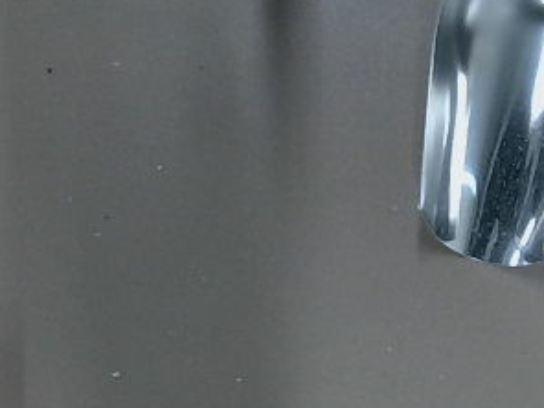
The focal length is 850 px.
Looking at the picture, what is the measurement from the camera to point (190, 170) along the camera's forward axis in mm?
397

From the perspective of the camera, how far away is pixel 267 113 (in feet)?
1.30

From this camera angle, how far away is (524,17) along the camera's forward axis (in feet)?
1.16

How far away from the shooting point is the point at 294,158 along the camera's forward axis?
0.39 m

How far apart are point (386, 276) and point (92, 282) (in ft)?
0.44

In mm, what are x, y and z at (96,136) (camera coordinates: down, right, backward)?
(-30, -80, -404)

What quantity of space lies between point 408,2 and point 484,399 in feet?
0.60

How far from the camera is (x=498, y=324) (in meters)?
0.37

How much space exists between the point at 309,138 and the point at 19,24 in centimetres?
14.4

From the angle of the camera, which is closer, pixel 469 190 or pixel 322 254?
pixel 469 190

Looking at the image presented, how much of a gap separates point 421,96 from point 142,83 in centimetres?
12.8

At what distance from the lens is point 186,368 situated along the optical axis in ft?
1.27

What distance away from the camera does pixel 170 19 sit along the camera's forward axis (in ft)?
1.33

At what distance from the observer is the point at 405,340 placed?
1.238 ft

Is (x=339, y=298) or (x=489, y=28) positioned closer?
(x=489, y=28)

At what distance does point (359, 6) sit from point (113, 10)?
0.372 feet

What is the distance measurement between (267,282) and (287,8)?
0.13 meters

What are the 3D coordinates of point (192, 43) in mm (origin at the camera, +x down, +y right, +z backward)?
(-73, -36, -403)

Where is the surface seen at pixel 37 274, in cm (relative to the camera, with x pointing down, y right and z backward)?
(3.3, -10.6, -40.1)

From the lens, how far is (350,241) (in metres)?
0.39

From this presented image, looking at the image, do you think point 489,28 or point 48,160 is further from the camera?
point 48,160
